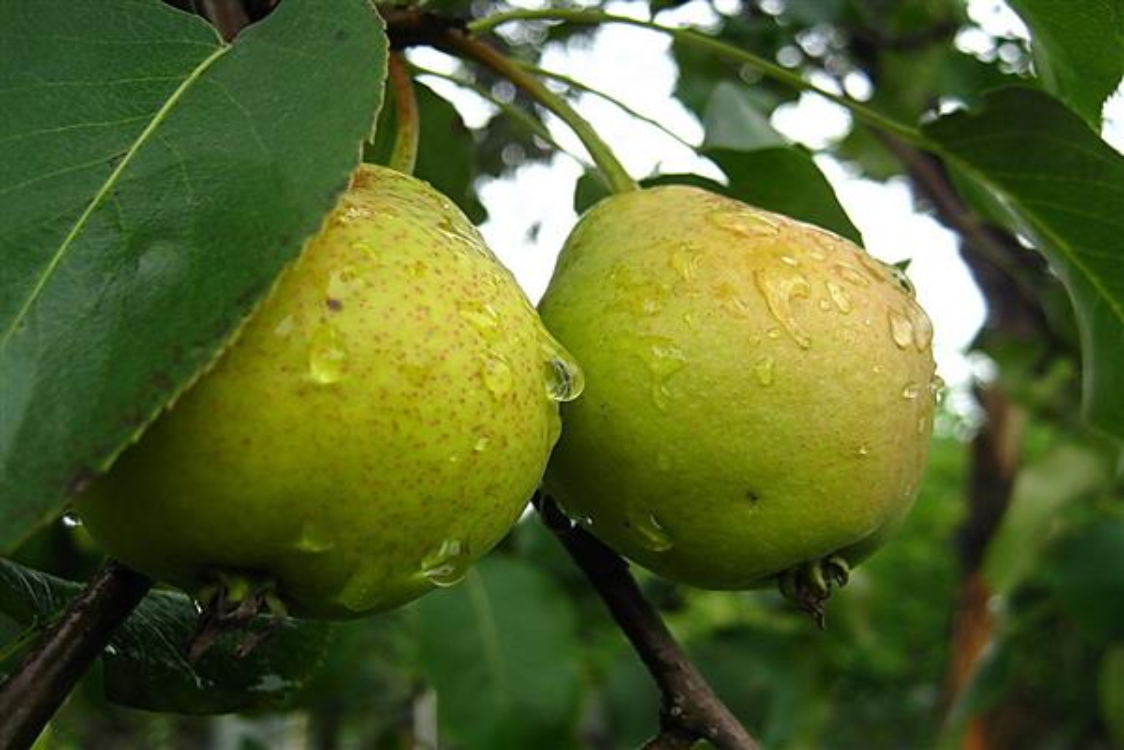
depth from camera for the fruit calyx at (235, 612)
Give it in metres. about 0.313m
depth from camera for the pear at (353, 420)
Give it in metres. about 0.304m
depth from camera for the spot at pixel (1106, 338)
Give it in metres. about 0.411m
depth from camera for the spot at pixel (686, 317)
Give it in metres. about 0.343m
